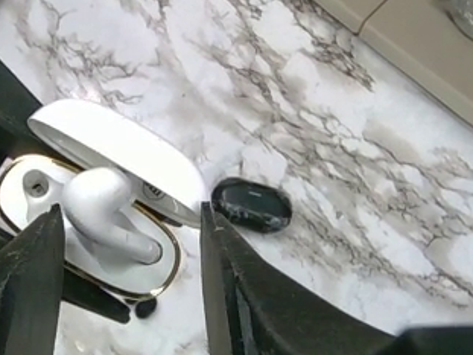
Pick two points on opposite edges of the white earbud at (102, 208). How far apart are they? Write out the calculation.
True span ≈ 2.4 cm
Edges: (85, 170), (123, 254)
Apparent span = √((123 - 85)² + (254 - 170)²) = 92 px
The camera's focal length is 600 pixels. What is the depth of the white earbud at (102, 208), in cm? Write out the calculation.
Distance from the camera = focal length · true span / apparent span = 600 · 2.4 / 92 = 15.7 cm
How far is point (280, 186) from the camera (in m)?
0.51
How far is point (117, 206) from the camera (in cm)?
15.3
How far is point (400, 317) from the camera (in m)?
0.47
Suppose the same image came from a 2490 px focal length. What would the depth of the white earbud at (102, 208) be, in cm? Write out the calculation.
Distance from the camera = focal length · true span / apparent span = 2490 · 2.4 / 92 = 65.0 cm
